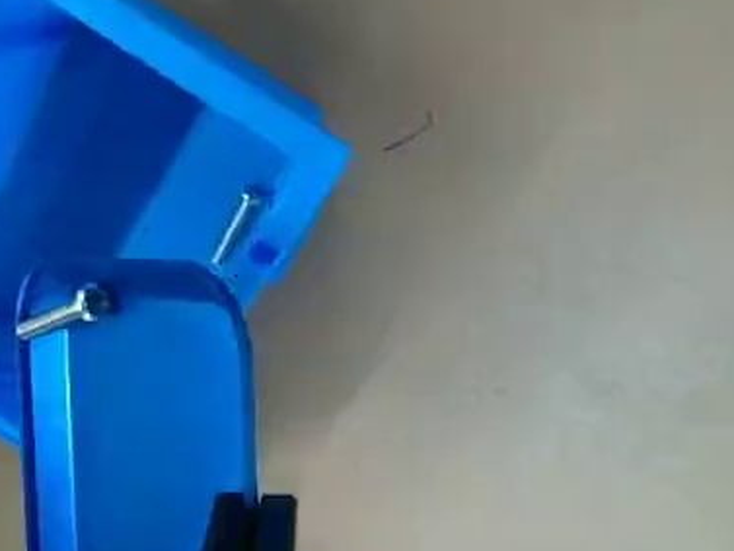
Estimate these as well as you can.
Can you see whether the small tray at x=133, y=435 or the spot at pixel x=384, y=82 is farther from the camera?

spot at pixel x=384, y=82

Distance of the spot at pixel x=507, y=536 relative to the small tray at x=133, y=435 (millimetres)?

206

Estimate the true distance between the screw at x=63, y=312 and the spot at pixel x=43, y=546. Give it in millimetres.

56

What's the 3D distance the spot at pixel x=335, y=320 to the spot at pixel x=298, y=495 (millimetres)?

84

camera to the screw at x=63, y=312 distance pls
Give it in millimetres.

158

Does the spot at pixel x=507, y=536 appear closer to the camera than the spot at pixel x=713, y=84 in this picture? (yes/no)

No

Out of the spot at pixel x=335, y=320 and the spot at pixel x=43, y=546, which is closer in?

spot at pixel x=43, y=546

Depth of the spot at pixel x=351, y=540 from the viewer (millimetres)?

328

